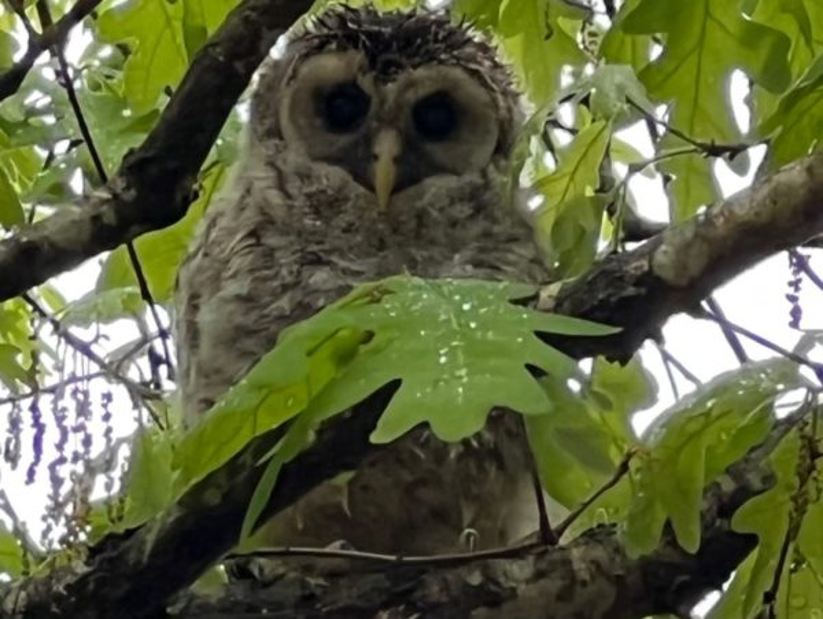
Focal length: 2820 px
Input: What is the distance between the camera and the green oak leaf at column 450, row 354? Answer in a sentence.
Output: Relative to the camera, the green oak leaf at column 450, row 354 sits at a depth of 111 cm.
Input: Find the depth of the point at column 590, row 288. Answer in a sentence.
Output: The point at column 590, row 288 lies at roughly 117 cm from the camera.
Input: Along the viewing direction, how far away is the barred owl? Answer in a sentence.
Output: The z-distance from the camera to the barred owl is 163 cm.
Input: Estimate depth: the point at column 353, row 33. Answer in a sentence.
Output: Along the camera's viewing axis, the point at column 353, row 33 is 167 cm out.
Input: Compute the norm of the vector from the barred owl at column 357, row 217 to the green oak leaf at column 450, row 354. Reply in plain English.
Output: Straight-line distance, the barred owl at column 357, row 217 to the green oak leaf at column 450, row 354: 52 cm.
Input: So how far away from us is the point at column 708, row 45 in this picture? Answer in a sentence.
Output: The distance between the lens and the point at column 708, row 45 is 128 cm.
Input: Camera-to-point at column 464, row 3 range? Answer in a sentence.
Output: The scene depth at the point at column 464, row 3 is 137 cm.
